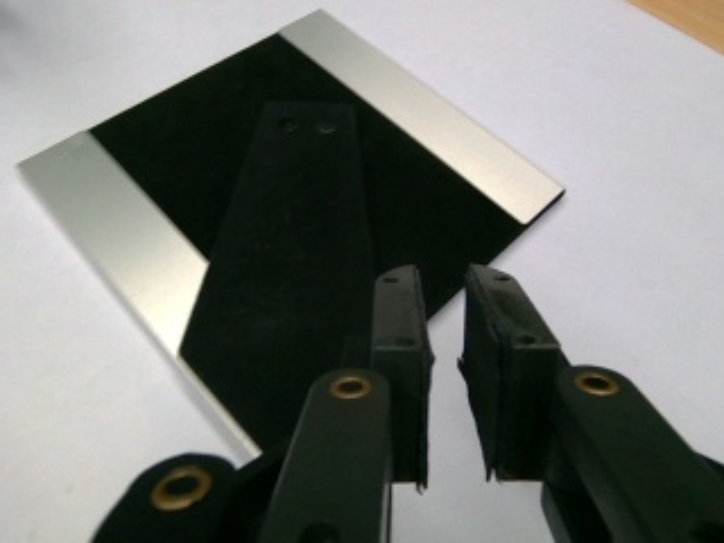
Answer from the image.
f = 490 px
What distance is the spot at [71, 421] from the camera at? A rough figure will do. 6 inches, roughly.
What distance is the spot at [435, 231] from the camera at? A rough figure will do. 8 inches, roughly.
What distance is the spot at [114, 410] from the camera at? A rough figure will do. 6 inches, roughly.
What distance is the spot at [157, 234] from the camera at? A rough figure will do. 8 inches, roughly.
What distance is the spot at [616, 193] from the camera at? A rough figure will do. 8 inches, roughly.
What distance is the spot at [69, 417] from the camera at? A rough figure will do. 6 inches, roughly.
